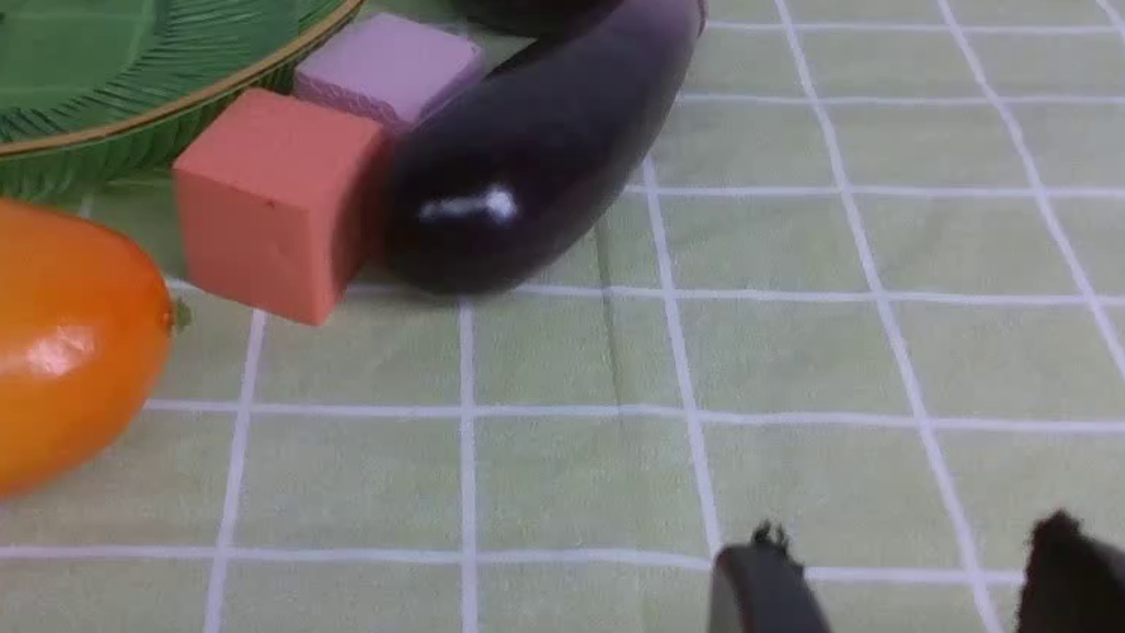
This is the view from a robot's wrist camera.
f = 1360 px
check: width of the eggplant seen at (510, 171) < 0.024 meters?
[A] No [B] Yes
A

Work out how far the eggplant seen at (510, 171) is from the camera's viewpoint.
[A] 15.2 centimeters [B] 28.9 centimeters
B

